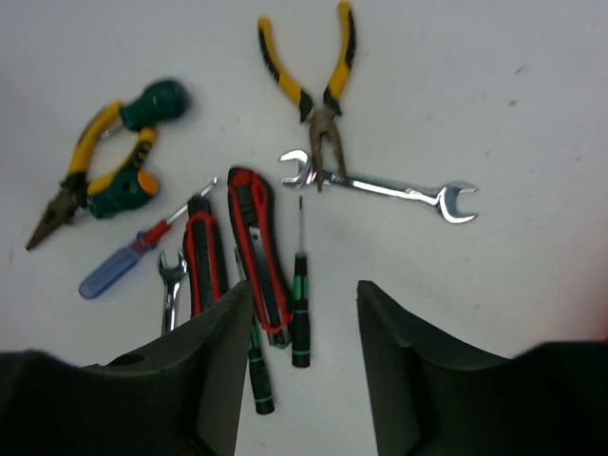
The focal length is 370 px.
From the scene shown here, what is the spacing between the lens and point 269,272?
1.052ft

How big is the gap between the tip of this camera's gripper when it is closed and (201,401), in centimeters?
7.6

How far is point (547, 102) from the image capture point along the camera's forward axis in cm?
30.7

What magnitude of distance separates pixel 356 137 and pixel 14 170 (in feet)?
1.053

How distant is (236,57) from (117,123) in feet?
0.399

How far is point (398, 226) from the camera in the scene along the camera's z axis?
32.0 centimetres

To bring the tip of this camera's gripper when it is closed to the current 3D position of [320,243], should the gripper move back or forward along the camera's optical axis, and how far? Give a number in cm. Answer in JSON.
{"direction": "forward", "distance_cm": 17.8}

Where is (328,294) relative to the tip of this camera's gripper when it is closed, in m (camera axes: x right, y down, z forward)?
(0.019, 0.032, 0.179)

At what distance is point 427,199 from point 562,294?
138 mm

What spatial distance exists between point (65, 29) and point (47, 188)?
147 mm

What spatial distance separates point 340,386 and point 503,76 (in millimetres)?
299

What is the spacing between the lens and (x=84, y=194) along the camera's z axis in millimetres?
332

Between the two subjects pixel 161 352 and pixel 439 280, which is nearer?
pixel 161 352

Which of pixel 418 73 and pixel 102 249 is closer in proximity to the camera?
pixel 418 73

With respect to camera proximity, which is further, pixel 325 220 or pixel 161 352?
pixel 325 220

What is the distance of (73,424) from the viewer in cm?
4.1

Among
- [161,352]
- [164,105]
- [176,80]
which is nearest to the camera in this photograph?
[161,352]

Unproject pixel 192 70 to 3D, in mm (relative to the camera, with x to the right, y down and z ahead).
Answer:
(-104, -143, 331)

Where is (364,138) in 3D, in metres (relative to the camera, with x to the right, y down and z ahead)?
(0.048, -0.079, 0.320)

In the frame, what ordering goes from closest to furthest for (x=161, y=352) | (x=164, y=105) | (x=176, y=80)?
(x=161, y=352)
(x=164, y=105)
(x=176, y=80)

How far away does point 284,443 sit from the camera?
1.098 ft

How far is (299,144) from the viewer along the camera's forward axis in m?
0.325

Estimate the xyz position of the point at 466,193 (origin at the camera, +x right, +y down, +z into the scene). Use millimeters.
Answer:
(134, -32, 314)

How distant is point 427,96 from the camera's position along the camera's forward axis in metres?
0.315

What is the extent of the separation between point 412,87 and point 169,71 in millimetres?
215

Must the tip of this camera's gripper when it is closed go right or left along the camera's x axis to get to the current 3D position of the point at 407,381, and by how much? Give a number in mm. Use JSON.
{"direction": "right", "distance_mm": 22}

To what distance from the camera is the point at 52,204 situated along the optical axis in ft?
1.101
